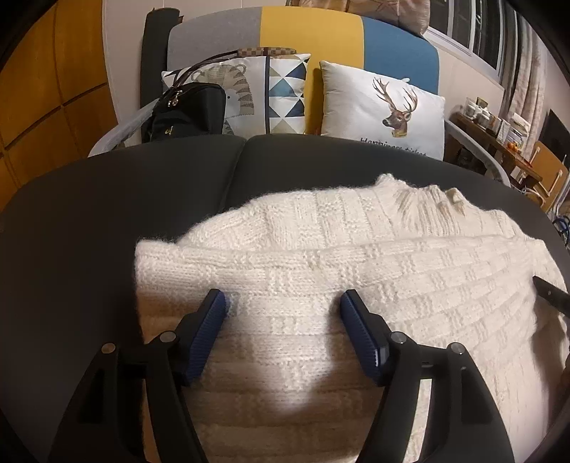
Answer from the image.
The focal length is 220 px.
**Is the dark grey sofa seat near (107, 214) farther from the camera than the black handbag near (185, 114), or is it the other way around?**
The black handbag.

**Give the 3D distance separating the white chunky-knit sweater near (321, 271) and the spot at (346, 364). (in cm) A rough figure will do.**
6 centimetres.

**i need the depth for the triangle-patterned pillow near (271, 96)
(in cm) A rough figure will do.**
56 centimetres.

